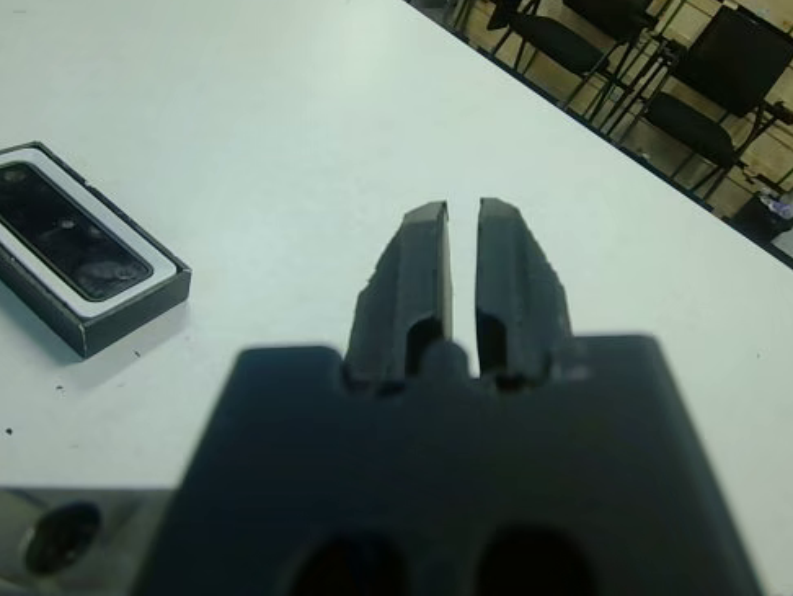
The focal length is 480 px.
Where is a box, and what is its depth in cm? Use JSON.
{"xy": [93, 276], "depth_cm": 20.0}
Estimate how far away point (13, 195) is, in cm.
21.0
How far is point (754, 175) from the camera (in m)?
2.372
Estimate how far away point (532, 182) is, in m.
0.466
